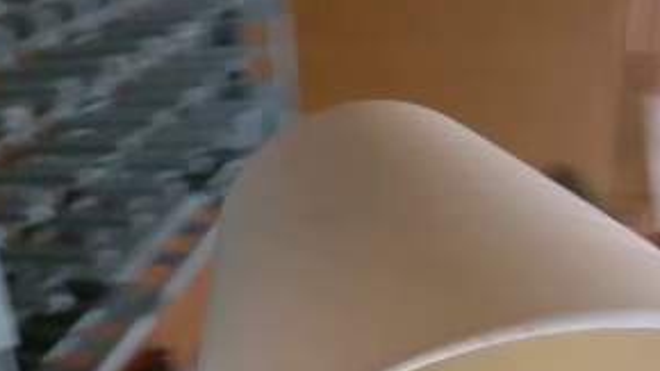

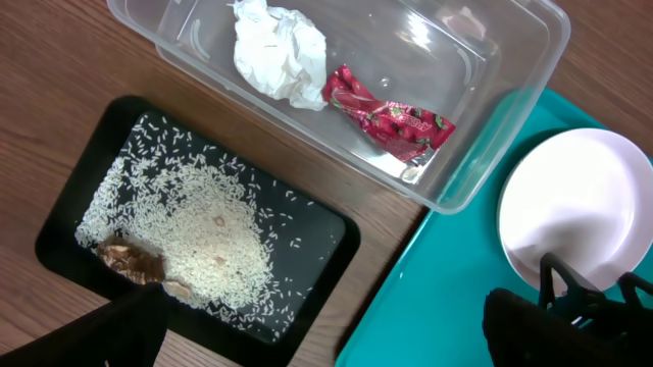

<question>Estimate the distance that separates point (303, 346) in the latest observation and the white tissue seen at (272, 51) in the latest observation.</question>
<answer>about 0.315 meters</answer>
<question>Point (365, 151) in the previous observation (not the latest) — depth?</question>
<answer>about 0.117 meters</answer>
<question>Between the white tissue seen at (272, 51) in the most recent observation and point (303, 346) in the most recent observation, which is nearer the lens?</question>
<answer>the white tissue seen at (272, 51) in the most recent observation</answer>
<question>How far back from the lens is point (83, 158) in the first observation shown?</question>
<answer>about 0.528 meters</answer>
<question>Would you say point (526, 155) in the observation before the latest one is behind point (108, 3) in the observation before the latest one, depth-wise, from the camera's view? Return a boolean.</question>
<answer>true</answer>
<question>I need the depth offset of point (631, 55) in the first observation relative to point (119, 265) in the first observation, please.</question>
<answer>about 0.382 meters</answer>
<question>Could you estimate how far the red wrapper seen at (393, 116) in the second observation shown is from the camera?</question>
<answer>about 0.316 meters</answer>
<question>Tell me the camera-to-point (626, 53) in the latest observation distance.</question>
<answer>about 0.369 meters</answer>
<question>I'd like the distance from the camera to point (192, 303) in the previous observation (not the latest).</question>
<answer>about 0.732 meters</answer>
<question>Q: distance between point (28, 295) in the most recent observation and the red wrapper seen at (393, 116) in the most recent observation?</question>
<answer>about 0.425 meters</answer>
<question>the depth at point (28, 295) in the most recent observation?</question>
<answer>about 0.350 meters</answer>
